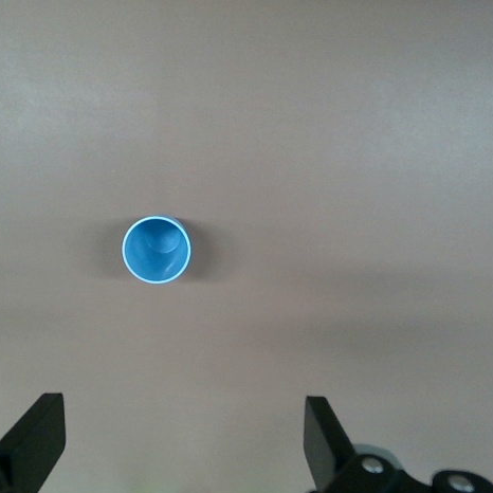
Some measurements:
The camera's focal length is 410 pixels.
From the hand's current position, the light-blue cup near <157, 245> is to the left.
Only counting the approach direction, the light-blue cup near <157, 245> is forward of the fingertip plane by 16.5 inches.
